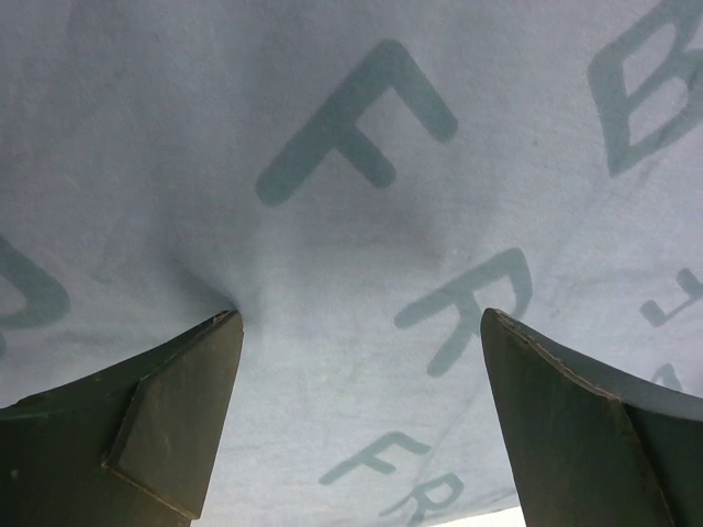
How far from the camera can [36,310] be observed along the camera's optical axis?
0.413ft

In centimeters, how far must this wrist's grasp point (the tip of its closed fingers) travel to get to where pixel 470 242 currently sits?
5.2

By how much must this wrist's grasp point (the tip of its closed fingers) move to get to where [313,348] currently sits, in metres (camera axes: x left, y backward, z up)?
(0.018, -0.021, -0.014)

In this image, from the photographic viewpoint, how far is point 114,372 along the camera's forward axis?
9.1cm

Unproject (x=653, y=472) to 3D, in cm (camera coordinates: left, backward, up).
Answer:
(-4.3, -6.1, -3.0)

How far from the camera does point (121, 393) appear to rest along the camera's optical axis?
0.078m

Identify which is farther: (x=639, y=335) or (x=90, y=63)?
(x=639, y=335)

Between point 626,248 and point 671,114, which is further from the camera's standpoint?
point 626,248

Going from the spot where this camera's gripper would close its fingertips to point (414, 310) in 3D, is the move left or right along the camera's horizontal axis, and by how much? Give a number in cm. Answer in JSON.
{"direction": "right", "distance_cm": 2.2}

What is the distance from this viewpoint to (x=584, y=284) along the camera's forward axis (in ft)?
0.655

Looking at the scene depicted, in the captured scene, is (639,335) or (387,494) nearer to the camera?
(639,335)

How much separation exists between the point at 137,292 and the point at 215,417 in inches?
1.81

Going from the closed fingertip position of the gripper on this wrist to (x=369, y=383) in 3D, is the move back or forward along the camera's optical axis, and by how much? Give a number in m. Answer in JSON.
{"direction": "forward", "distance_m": 0.044}

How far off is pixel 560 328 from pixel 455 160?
0.122 metres

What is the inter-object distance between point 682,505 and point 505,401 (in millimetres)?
64

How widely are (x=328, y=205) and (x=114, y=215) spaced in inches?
2.39

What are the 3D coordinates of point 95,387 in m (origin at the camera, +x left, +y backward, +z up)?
(0.050, -0.081, -0.023)

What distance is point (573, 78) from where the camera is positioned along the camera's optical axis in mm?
135

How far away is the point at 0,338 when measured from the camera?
0.419 feet

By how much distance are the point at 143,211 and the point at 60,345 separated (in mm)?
56

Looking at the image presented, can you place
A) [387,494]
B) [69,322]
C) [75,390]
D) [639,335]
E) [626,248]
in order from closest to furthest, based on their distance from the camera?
[75,390] < [69,322] < [626,248] < [639,335] < [387,494]

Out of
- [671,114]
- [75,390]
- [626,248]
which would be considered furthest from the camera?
[626,248]

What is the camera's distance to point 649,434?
61mm

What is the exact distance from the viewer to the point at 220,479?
20.3cm

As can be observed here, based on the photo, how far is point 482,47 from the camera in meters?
0.121

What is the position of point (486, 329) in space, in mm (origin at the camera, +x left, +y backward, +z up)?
(-43, -143, -22)

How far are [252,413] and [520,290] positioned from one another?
12.7 centimetres
